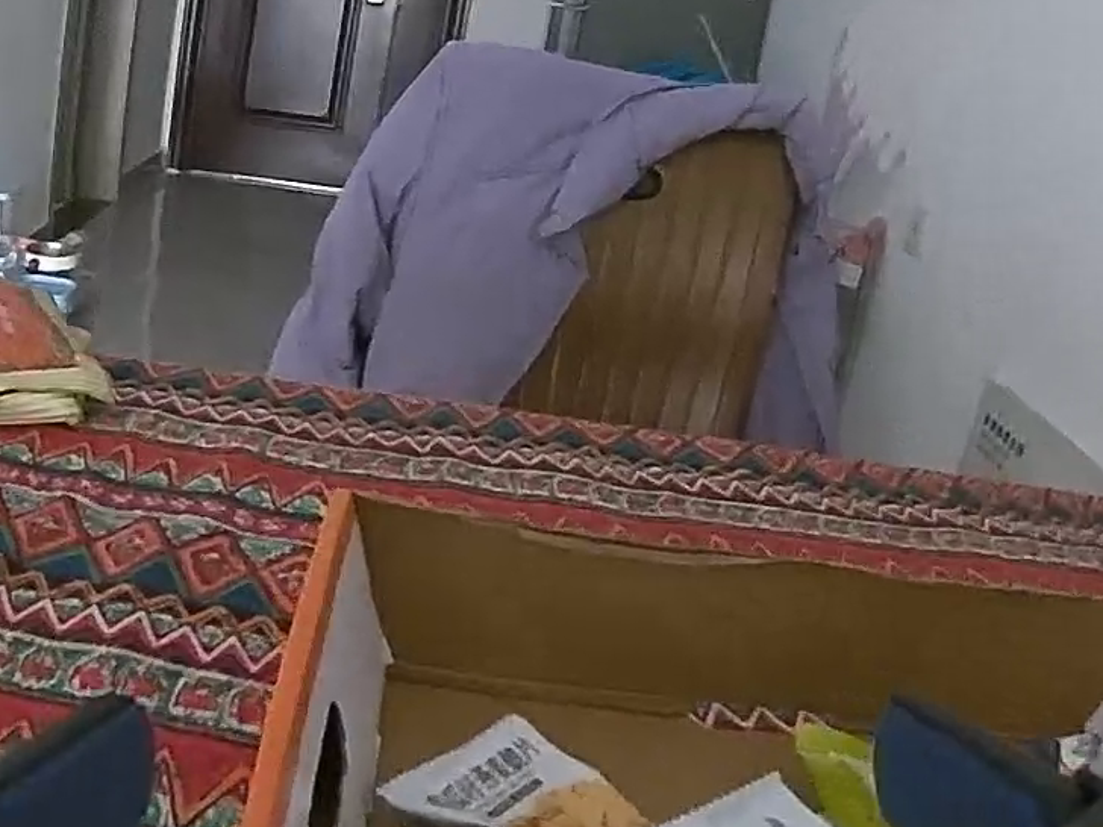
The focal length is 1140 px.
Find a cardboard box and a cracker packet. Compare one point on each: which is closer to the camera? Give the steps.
Cardboard box: pixel (438, 623), depth ≈ 38.1 cm
Cracker packet: pixel (506, 780), depth ≈ 32.7 cm
Compare the depths: 32.7 < 38.1
Answer: cracker packet
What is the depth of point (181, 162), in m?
4.495
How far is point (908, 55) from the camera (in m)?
1.985
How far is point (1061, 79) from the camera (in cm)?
145.2
